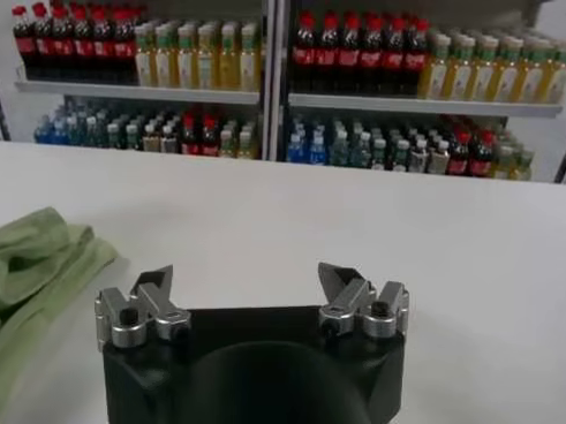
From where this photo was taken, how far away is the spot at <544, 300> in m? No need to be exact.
0.3
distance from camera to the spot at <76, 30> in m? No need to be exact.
1.2
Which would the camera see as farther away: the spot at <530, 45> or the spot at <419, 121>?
spot at <419, 121>
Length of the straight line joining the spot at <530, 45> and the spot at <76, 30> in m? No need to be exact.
1.5
